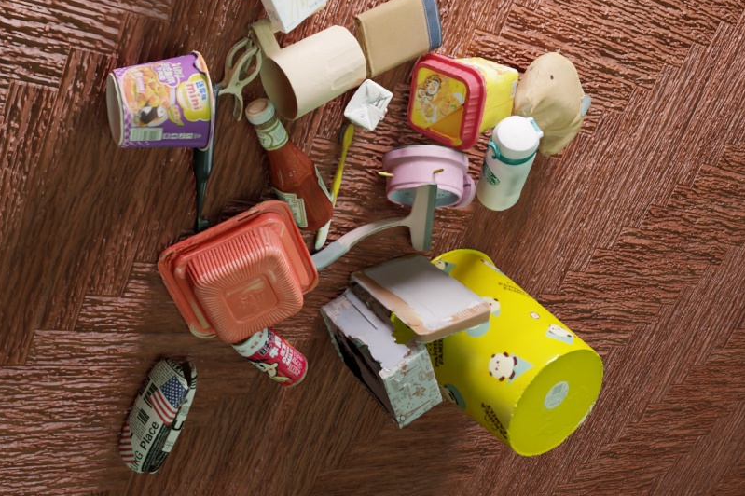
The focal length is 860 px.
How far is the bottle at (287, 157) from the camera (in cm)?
107.7
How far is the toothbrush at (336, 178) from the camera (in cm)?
116.6
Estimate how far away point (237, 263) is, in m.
1.050
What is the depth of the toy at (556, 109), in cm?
123.2
